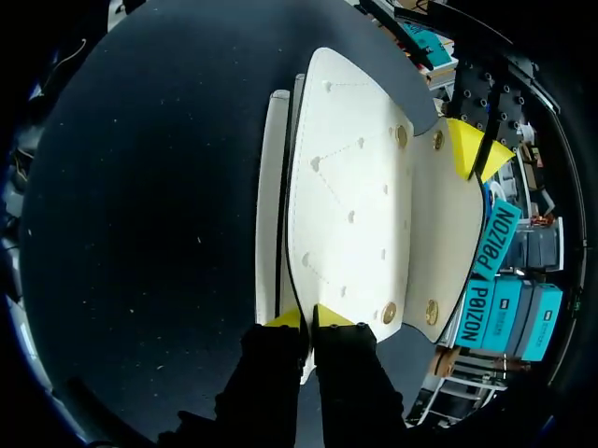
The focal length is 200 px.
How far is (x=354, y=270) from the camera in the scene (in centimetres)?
12.5

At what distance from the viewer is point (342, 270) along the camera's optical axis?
119 millimetres

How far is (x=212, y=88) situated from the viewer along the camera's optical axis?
10.0cm

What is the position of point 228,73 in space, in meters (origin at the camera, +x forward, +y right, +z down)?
(0.105, -0.061, -0.120)

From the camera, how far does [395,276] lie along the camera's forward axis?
155 millimetres

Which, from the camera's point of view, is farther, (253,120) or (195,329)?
(253,120)

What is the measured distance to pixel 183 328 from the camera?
0.091 m

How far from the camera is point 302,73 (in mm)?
144

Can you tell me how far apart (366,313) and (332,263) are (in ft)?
0.193

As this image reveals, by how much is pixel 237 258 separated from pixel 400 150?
14.9 centimetres

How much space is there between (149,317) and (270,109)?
0.162m

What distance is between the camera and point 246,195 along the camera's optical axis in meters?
0.118

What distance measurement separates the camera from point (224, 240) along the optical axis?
110mm

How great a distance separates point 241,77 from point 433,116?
522 millimetres

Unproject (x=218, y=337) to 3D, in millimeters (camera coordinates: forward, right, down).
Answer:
(103, -57, 67)

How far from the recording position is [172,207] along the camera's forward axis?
9.1 cm

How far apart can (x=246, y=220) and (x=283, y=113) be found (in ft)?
0.279

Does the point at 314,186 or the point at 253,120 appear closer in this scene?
the point at 314,186

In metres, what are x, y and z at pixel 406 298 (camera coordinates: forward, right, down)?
(0.166, 0.095, 0.064)

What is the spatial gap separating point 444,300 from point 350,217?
3.79 inches
